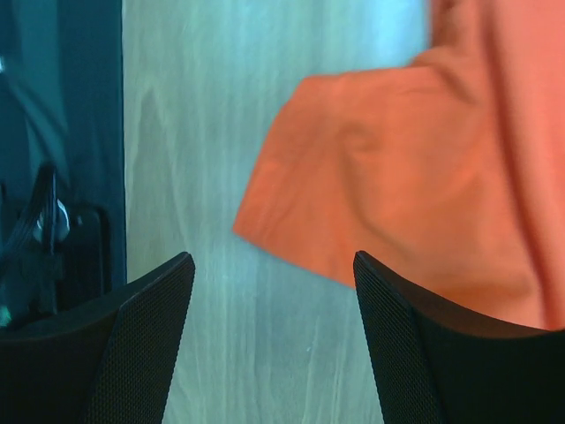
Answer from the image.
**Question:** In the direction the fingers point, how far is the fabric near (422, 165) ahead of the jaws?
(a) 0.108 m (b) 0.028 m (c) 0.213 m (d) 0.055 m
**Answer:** (d)

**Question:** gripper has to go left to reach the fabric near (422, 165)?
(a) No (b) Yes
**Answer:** (a)

